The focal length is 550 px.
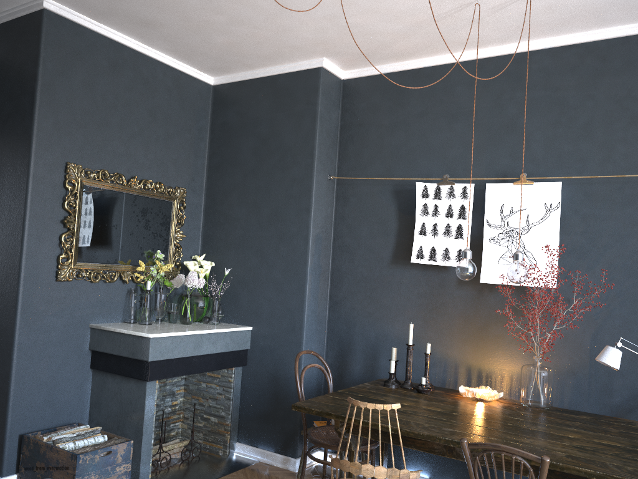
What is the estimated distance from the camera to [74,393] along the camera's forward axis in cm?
369

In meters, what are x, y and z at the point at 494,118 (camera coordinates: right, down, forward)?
(1.17, -0.87, 3.69)

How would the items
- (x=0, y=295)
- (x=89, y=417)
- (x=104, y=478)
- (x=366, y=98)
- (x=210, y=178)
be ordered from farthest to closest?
(x=210, y=178)
(x=366, y=98)
(x=89, y=417)
(x=0, y=295)
(x=104, y=478)

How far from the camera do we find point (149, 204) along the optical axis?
13.6 feet

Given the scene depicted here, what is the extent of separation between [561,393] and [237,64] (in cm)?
328

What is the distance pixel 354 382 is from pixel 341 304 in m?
0.58

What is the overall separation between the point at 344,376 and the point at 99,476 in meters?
1.78

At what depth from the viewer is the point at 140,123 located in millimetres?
4074

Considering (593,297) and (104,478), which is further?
(104,478)

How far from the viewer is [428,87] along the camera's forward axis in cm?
396

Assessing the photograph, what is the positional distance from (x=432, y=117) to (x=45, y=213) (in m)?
2.66

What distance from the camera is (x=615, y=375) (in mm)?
3204

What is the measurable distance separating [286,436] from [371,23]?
2.90 metres

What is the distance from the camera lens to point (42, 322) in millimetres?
3479

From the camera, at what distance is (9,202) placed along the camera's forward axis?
3.48 m

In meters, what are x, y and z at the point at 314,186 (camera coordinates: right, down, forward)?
(-0.03, -0.45, 4.07)

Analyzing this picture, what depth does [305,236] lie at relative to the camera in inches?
160

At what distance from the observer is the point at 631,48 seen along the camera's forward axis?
3.28 m

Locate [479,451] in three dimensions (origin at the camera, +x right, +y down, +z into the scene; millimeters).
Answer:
(685, 869, 2360)

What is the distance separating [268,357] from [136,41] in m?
2.50

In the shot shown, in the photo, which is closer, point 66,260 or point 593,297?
point 593,297

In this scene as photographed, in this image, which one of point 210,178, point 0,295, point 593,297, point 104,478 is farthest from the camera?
point 210,178
